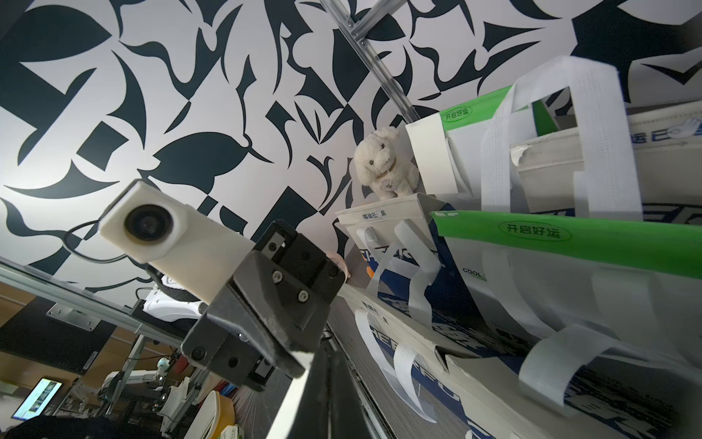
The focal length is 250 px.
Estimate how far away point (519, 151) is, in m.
0.241
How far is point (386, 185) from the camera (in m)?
0.730
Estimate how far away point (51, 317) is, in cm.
66.1
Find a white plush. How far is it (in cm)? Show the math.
Location: (386, 172)
Opposite edges: (359, 180), (402, 157)
Size in the image = sqrt((402 - 359)^2 + (180 - 157)^2) = 49 px
Actual size ≈ 14.7 cm
Depth = focal length * actual size / size in the image = 250 * 14.7 / 49 = 75.0 cm
